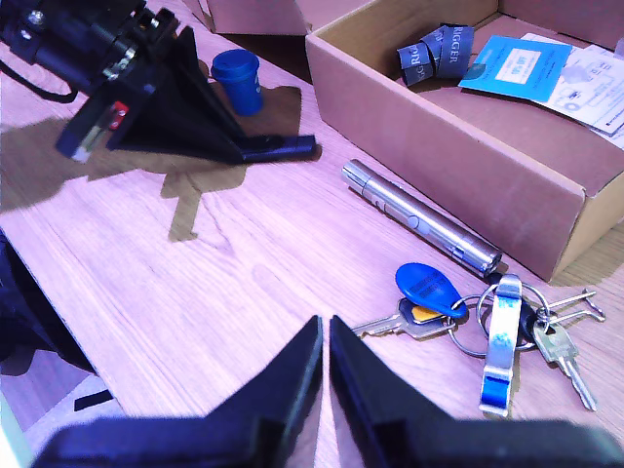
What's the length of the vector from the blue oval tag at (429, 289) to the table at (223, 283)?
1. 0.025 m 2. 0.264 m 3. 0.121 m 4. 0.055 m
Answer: 3.
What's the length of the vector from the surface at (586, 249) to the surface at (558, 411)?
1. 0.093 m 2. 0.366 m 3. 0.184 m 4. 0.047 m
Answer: 1.
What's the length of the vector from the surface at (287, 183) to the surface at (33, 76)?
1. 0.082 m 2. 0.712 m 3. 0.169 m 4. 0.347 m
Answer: 4.
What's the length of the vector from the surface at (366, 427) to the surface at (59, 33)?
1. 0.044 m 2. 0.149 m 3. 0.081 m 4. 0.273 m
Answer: 4.
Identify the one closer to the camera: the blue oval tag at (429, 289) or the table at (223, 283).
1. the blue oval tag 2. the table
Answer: 1.
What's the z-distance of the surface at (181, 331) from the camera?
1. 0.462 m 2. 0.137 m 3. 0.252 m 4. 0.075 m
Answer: 3.
